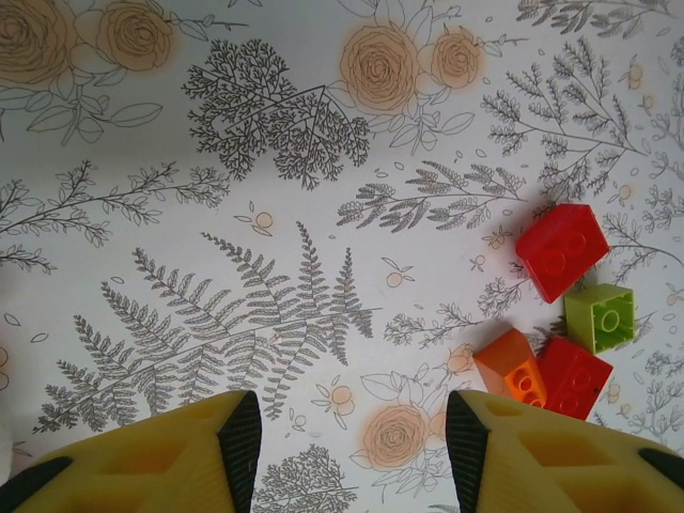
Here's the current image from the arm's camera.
Counting pixel columns from the left edge, does the orange brick near (513, 369) come after the middle column?
A. no
B. yes
B
In a sideways sweep starting at the far left edge of the camera view, does the gripper line up with the orange brick near (513, 369) after or before its current spot?
A. before
B. after
B
